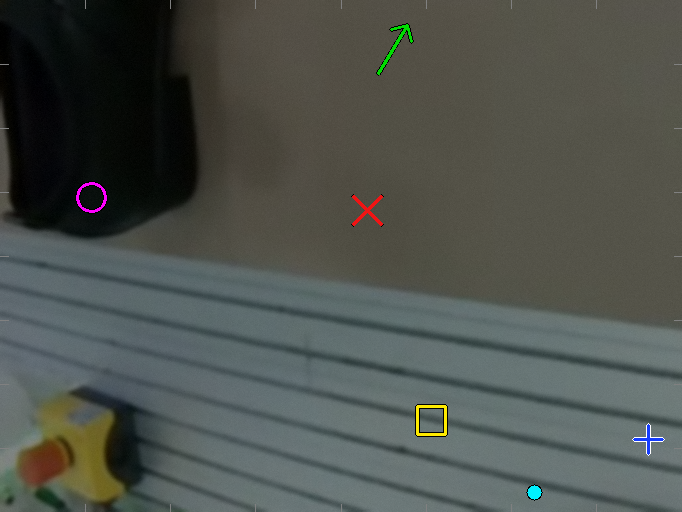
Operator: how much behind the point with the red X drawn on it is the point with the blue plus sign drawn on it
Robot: 90 millimeters
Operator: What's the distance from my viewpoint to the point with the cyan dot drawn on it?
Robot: 600 millimeters
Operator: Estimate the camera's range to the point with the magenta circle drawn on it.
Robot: 457 millimeters
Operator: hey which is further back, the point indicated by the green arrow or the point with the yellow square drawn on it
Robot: the point with the yellow square drawn on it
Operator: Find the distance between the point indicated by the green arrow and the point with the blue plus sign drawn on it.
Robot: 288 millimeters
